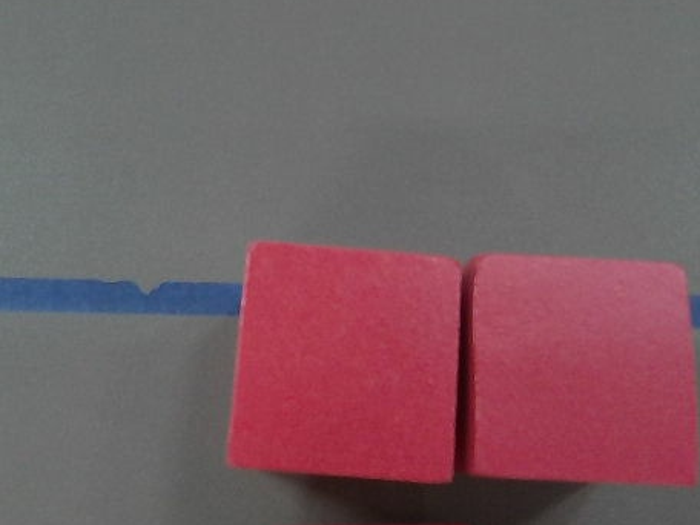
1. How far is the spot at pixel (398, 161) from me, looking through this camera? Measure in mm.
Close to 221 mm.
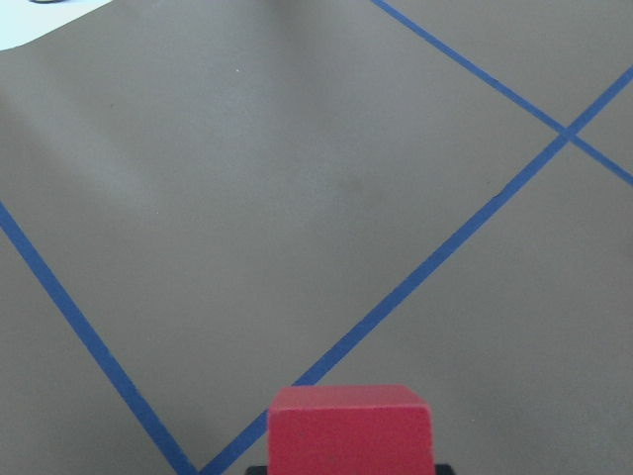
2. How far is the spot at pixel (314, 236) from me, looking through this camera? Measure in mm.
Close to 351 mm.
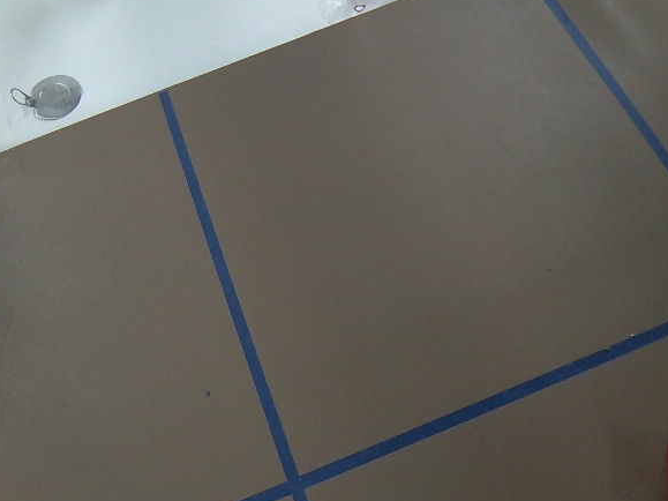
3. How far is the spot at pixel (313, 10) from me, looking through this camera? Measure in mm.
Close to 695 mm.
